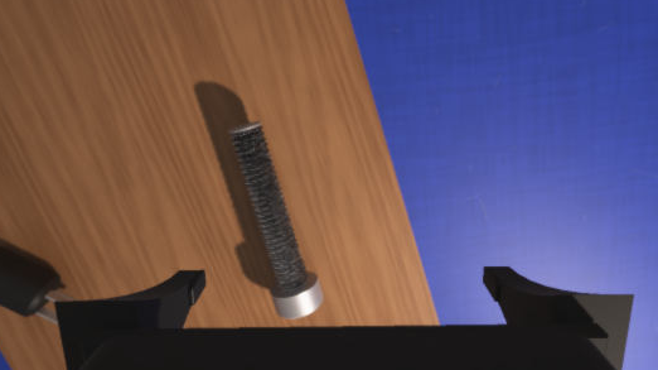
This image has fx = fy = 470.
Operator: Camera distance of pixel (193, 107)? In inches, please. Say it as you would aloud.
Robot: Eleven inches
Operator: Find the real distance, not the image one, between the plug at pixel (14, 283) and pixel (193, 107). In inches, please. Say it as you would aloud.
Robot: Six inches
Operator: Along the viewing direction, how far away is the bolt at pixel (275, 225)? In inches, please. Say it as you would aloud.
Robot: Eleven inches
